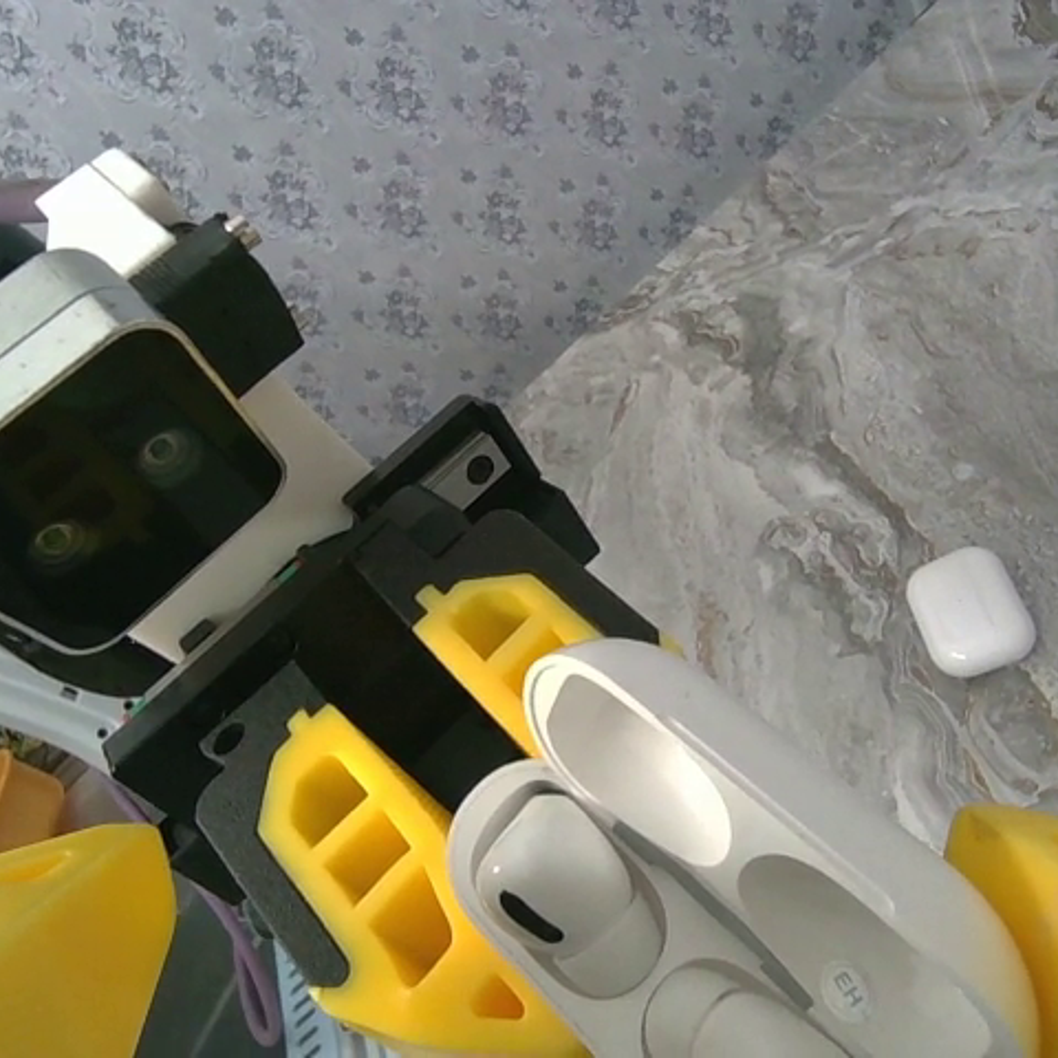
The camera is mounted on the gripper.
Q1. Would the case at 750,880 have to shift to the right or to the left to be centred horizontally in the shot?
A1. left

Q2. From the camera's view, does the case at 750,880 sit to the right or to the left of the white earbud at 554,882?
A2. right

